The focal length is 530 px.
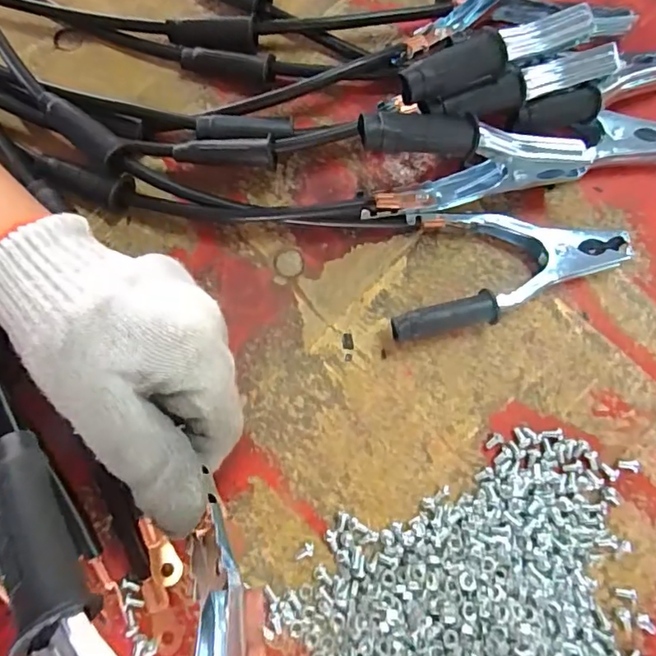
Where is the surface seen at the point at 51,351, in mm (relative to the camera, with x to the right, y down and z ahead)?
(-104, 7, 204)

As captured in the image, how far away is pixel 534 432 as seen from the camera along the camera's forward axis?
0.310 meters

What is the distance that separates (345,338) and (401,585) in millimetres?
133

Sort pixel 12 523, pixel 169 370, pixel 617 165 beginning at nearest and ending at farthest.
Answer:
pixel 12 523, pixel 169 370, pixel 617 165

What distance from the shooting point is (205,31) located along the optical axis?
34.2 cm

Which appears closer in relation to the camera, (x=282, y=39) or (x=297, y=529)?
(x=297, y=529)

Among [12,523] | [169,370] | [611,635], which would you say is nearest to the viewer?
[12,523]

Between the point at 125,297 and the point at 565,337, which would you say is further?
the point at 565,337

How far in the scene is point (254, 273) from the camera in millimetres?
329

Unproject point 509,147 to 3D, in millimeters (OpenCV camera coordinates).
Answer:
(98, -99, 272)

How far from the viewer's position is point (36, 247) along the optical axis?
0.704ft

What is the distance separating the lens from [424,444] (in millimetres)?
313

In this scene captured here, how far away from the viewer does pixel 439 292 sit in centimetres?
32.6

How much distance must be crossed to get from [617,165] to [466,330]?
0.519 feet

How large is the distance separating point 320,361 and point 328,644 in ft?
0.474

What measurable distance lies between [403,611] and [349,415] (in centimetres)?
10.1

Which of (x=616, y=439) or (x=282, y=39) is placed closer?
(x=616, y=439)

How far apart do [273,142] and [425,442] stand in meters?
0.201

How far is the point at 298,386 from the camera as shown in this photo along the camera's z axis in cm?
31.8

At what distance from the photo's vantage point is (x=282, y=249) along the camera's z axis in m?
0.334

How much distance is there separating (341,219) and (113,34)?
214 mm

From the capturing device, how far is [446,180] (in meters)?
0.318

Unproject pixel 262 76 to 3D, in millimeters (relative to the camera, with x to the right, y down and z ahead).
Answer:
(-44, -171, 336)
